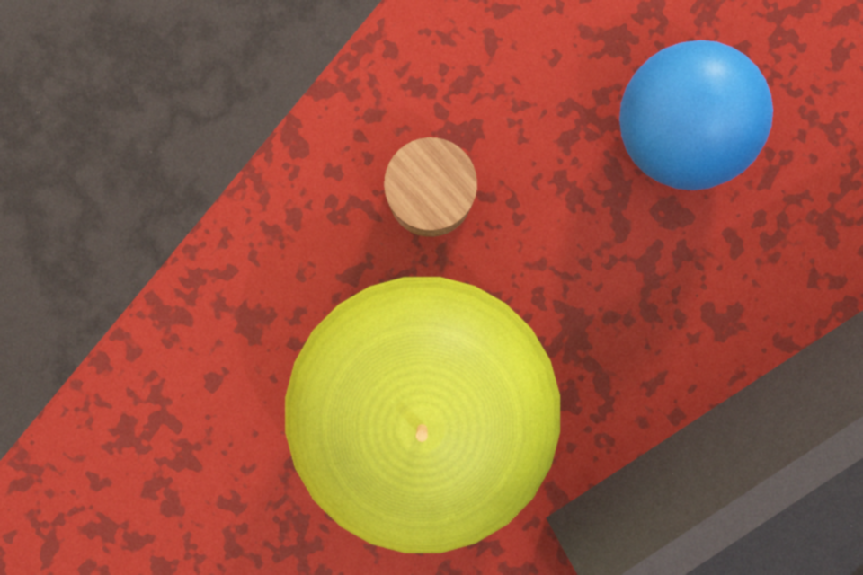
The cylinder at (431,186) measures 26 mm across.
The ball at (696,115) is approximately 41 mm in width.
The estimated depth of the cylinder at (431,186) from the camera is 255 mm.
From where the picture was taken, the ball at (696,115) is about 240 mm away.
